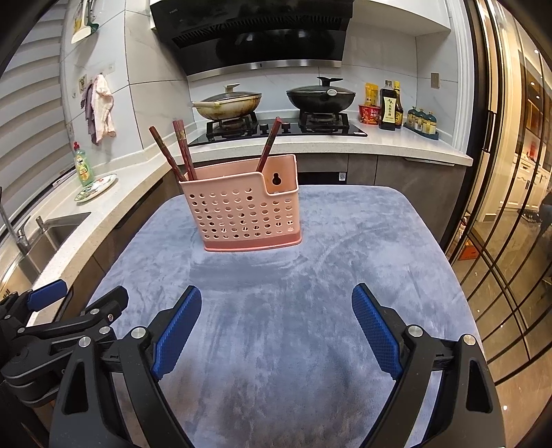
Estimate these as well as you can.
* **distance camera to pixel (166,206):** 22.0 inches
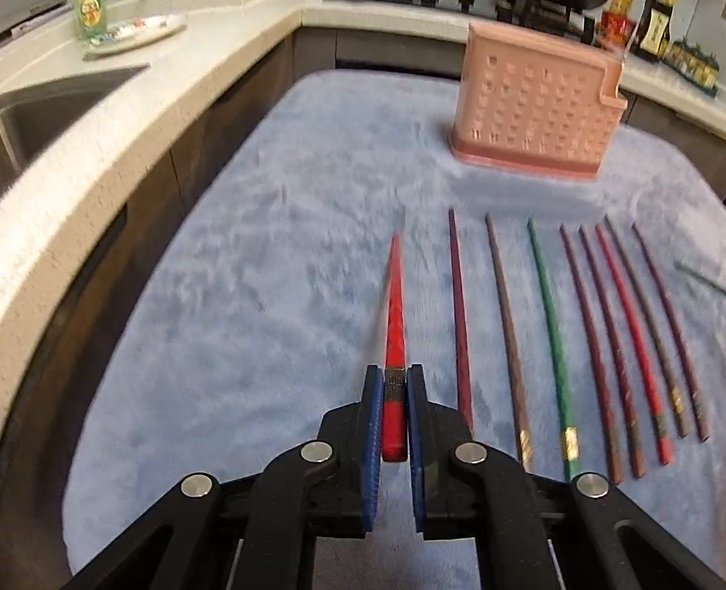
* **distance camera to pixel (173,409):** 8.5 inches
